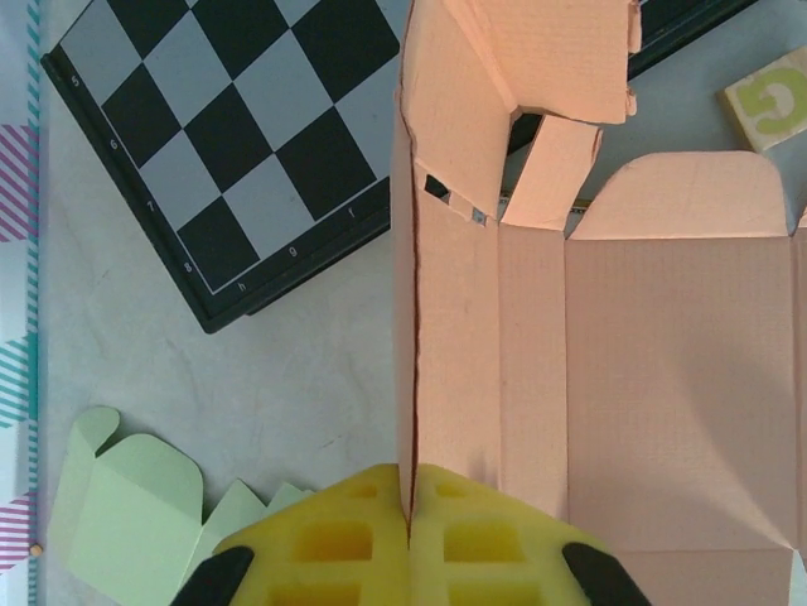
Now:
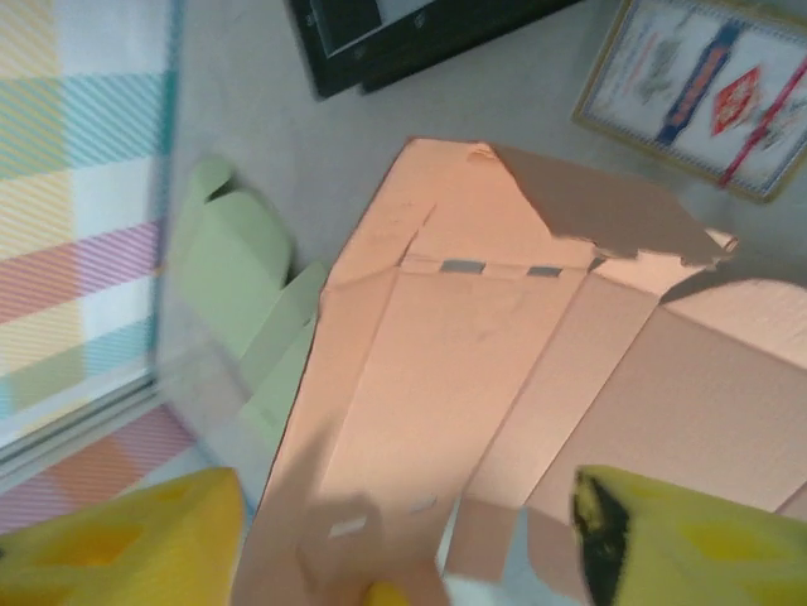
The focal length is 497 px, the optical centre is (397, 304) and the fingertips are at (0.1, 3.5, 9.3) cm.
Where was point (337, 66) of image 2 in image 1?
[225, 299]
